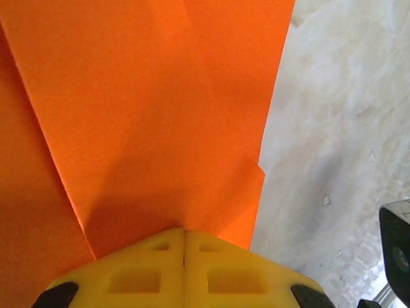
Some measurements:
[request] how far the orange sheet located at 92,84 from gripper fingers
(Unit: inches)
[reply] ~2.2 in.
